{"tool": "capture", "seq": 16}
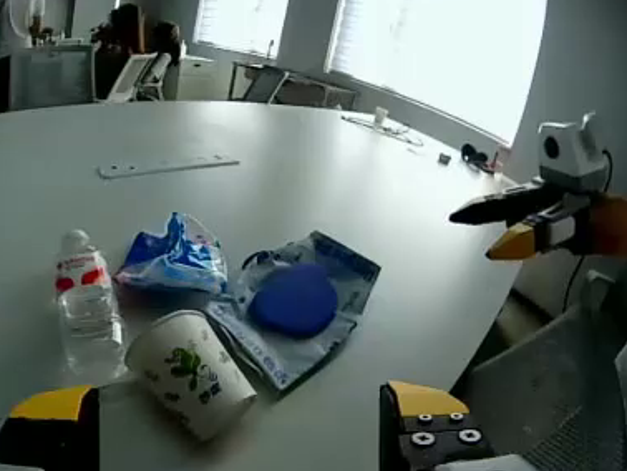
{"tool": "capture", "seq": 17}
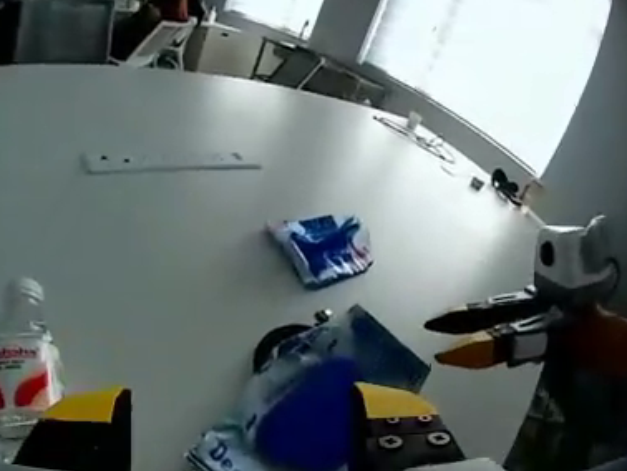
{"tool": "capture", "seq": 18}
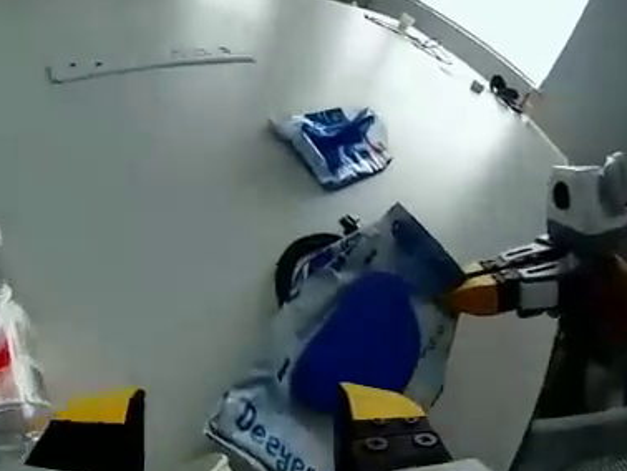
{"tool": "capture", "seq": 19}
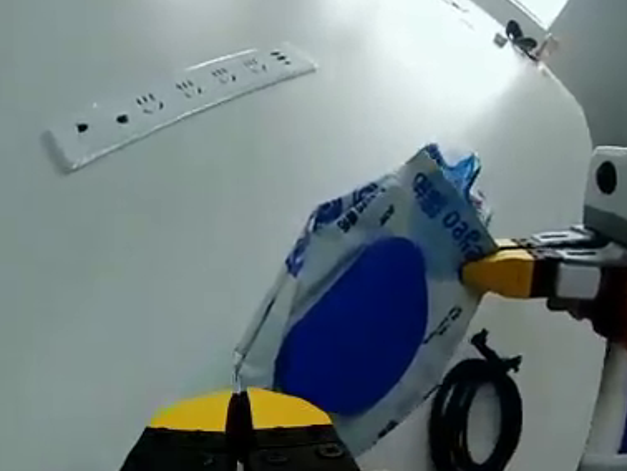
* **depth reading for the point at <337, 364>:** 0.17 metres
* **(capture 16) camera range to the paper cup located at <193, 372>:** 0.21 metres
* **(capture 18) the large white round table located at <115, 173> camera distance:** 0.24 metres
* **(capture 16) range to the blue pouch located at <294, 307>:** 0.35 metres
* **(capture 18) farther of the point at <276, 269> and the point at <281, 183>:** the point at <281, 183>
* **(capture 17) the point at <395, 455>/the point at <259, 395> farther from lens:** the point at <259, 395>
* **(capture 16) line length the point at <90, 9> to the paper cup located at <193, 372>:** 6.18 metres
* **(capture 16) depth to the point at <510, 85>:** 2.01 metres
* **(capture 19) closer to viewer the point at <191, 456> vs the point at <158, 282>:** the point at <191, 456>
